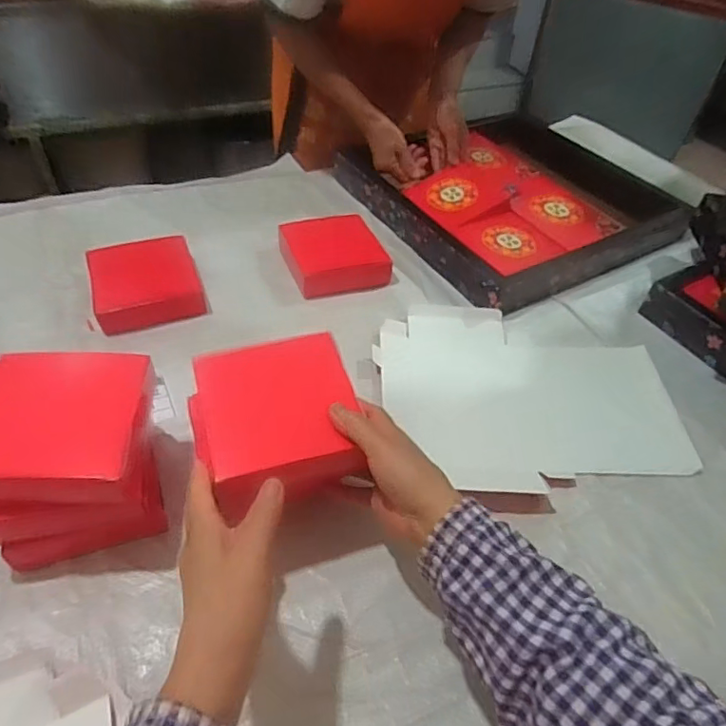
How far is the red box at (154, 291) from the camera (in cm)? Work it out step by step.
Edge pixels: (90, 296), (199, 275)
Physical size ≈ 14.6 cm
Size in the image = √((199 − 90)² + (296 − 275)²) = 111 px
Focal length ≈ 540 px
Distance = focal length × physical size ÷ size in the image = 540 × 14.6 ÷ 111 = 71.0 cm
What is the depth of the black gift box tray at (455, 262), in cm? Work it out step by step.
Edge pixels: (333, 171), (689, 219)
Physical size ≈ 58.3 cm
Size in the image = √((689 − 333)² + (219 − 171)²) = 359 px
Distance = focal length × physical size ÷ size in the image = 540 × 58.3 ÷ 359 = 87.7 cm
